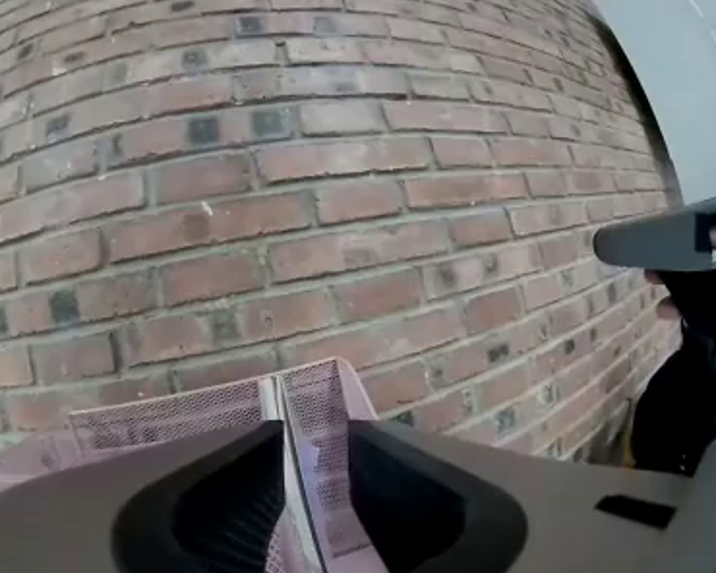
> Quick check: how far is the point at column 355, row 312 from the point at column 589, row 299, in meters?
0.474 m
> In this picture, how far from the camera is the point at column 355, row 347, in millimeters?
340 mm
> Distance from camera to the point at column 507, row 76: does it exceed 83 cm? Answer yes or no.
no
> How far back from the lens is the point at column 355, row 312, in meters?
0.342 m
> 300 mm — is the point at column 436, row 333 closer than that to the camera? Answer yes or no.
no
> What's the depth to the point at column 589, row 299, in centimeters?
49.4 cm
